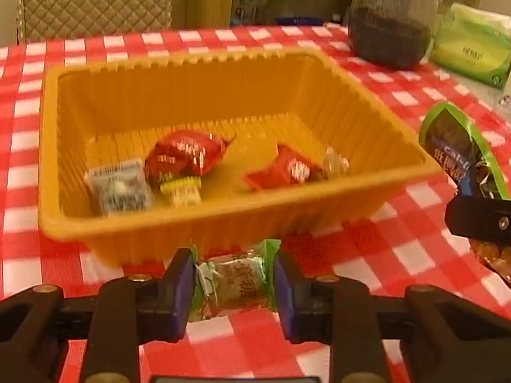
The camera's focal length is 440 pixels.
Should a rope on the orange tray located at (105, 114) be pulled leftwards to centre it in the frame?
no

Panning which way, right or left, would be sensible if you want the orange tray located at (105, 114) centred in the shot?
left

